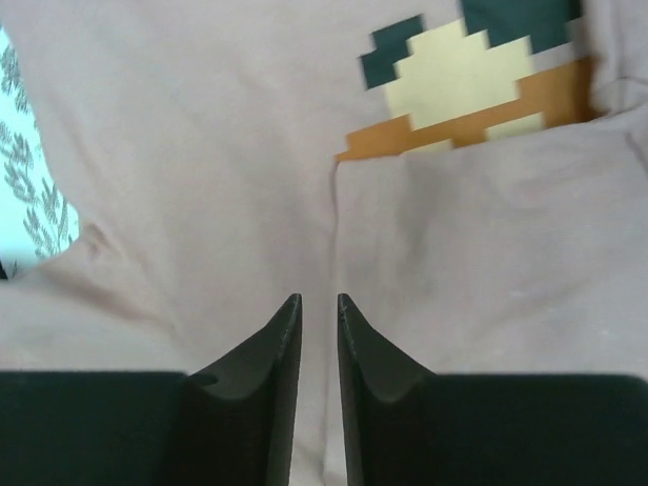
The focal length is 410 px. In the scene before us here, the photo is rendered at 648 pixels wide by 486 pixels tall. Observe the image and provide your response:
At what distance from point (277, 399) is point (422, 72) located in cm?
14.1

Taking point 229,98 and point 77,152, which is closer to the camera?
point 229,98

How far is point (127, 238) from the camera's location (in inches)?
8.56

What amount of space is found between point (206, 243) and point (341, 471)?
0.456ft

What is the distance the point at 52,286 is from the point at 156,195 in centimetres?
8.5

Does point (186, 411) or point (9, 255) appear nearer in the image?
point (186, 411)

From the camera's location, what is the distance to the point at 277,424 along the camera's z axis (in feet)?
0.22

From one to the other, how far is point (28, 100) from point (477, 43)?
22.0cm

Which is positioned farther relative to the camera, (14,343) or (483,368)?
(14,343)

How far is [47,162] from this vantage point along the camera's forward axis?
22.0 cm

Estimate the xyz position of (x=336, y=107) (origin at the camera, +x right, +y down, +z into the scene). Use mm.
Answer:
(5, -56, 172)

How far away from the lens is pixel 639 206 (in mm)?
156

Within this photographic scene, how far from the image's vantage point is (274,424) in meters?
0.06

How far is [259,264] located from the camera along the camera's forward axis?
0.651ft

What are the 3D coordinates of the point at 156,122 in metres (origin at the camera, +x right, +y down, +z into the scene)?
(-0.080, -0.057, 0.197)

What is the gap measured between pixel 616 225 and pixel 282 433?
0.15 meters

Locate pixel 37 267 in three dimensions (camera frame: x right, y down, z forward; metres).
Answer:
(-0.165, 0.014, 0.234)

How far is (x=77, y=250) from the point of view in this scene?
0.23 metres

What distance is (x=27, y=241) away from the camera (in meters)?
0.24

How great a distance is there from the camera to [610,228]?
159 mm

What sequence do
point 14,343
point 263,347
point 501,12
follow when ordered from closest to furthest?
1. point 263,347
2. point 501,12
3. point 14,343

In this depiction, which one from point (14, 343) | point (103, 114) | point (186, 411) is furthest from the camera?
point (14, 343)

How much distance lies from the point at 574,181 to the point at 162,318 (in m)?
0.21
